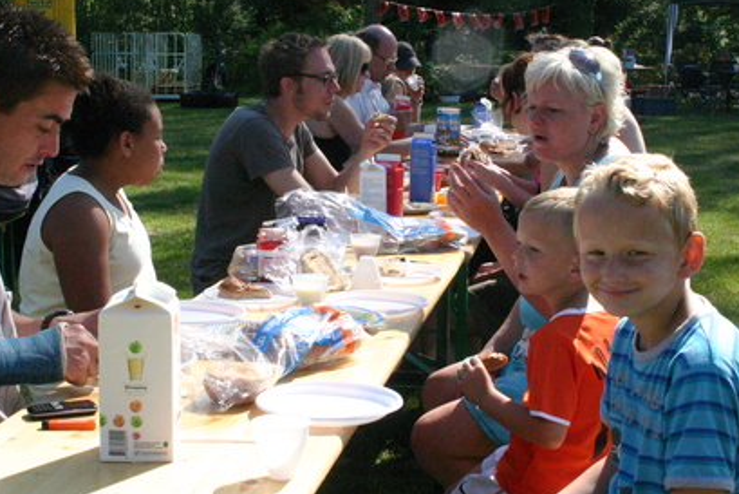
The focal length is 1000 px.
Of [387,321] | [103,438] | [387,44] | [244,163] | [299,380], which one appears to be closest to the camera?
[103,438]

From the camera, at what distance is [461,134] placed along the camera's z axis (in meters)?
6.69

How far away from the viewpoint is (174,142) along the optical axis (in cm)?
1451

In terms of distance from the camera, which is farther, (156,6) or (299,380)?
(156,6)

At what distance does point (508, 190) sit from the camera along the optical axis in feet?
13.4

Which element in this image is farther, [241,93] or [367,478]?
[241,93]

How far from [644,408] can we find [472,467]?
1220 mm

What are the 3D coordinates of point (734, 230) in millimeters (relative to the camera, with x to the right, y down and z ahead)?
(3158, -142, 8690)

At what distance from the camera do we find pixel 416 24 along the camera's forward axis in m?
26.8

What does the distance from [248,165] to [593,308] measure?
77.9 inches

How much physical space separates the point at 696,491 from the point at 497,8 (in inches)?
1057

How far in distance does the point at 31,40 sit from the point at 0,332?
0.64 meters

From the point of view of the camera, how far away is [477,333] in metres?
4.97

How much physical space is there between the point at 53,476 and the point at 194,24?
27.4 m

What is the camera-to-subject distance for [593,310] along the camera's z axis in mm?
2517

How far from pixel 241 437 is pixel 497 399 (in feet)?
2.23

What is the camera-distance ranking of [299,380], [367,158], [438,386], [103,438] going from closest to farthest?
[103,438], [299,380], [438,386], [367,158]

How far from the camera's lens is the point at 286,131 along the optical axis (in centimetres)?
440

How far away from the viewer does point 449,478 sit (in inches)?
123

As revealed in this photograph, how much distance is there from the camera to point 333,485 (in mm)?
3969

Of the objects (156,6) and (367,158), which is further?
(156,6)

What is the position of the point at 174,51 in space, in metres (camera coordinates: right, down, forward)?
(-5.15, -5.15, 26.11)

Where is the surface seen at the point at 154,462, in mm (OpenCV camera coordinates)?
(-395, 395, 1841)
